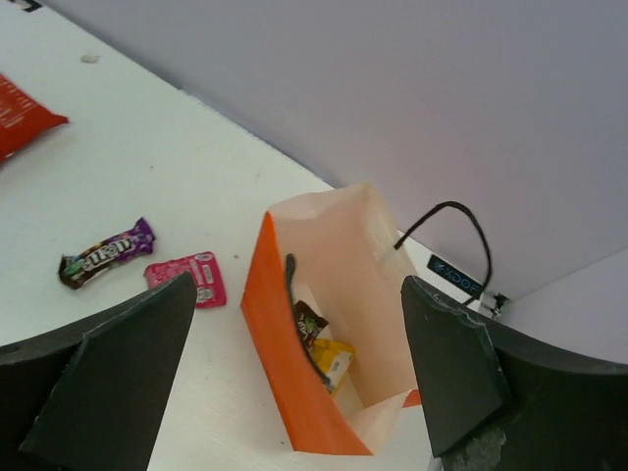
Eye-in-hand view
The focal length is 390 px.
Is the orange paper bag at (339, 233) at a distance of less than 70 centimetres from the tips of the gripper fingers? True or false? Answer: true
